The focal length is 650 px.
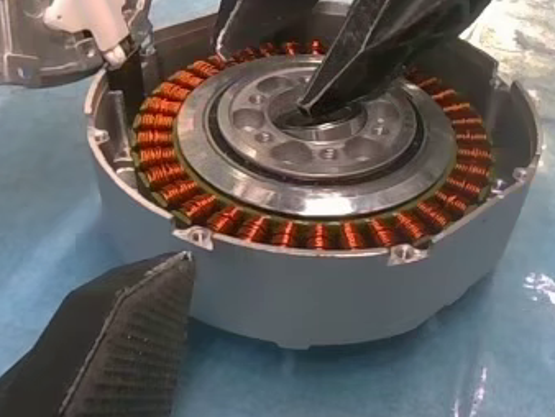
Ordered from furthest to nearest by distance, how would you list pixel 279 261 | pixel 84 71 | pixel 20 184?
pixel 20 184 > pixel 84 71 > pixel 279 261

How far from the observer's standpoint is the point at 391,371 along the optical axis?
0.443 ft

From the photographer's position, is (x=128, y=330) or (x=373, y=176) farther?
(x=373, y=176)

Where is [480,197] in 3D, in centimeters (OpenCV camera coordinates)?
(3.9, -0.2, 12.1)

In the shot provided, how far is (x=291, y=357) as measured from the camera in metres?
0.138

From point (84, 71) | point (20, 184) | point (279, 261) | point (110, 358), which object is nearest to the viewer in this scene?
point (110, 358)

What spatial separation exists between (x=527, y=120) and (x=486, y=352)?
0.052 meters

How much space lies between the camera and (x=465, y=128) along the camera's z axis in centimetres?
13.7

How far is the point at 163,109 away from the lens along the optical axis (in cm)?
13.7

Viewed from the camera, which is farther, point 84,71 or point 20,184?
point 20,184

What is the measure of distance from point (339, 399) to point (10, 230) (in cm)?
9.0

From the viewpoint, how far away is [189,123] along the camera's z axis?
13.2 cm

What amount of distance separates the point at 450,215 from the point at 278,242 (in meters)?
0.033

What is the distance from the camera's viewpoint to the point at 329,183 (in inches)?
4.73

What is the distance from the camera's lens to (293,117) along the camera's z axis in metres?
0.132

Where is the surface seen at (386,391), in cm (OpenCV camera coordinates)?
(2.3, 3.8, 13.1)

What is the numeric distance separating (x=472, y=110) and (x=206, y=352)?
80 millimetres

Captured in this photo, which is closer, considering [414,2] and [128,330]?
[128,330]

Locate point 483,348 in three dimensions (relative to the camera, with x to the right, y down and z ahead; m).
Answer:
(0.046, 0.031, 0.139)

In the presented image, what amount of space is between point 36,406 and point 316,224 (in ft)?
0.197

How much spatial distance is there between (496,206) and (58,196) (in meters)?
0.111

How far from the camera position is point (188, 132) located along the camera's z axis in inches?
5.13

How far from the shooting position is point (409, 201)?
4.65 inches
